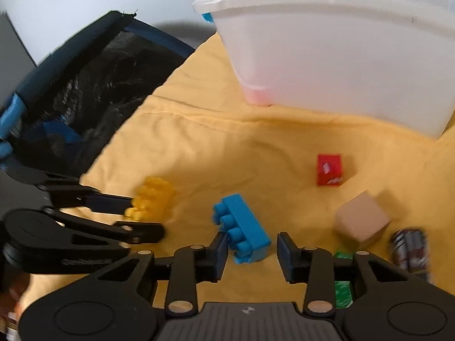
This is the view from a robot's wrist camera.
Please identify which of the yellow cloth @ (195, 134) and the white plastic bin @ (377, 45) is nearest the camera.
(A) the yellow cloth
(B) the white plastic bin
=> B
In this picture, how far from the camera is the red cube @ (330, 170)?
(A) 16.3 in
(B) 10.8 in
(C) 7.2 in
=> C
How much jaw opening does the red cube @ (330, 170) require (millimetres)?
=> 21 mm
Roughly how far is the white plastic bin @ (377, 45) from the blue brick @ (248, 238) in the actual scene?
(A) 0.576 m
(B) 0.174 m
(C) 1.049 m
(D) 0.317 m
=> B
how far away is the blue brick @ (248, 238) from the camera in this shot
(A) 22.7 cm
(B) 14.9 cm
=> B
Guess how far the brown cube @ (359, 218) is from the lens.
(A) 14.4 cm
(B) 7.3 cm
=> A
